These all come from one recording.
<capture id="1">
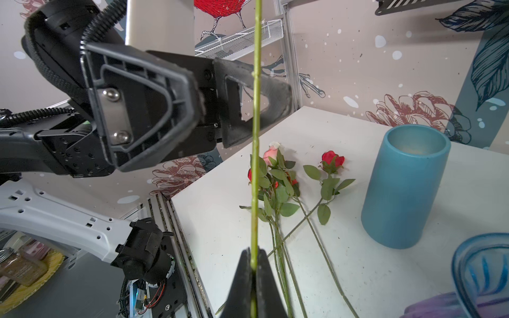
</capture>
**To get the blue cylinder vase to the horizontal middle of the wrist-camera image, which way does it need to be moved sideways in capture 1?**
left

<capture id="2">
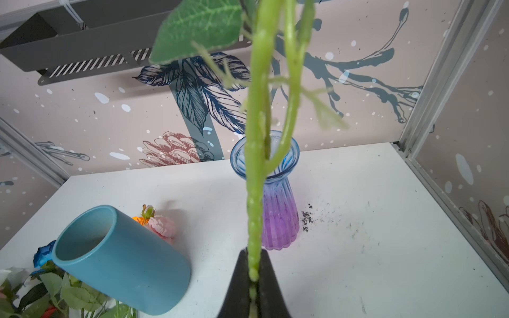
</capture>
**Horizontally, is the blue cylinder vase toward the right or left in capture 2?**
left

